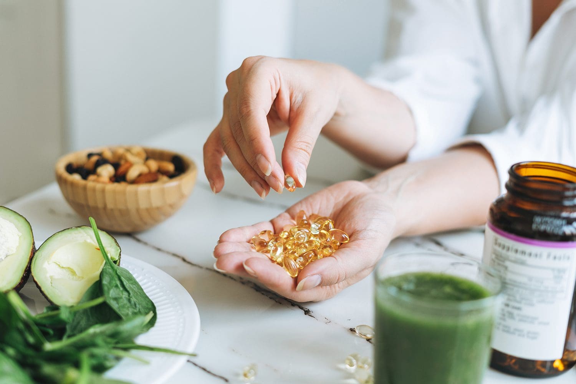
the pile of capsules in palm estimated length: 7.6 cm.
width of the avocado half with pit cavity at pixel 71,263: 6.9 cm.
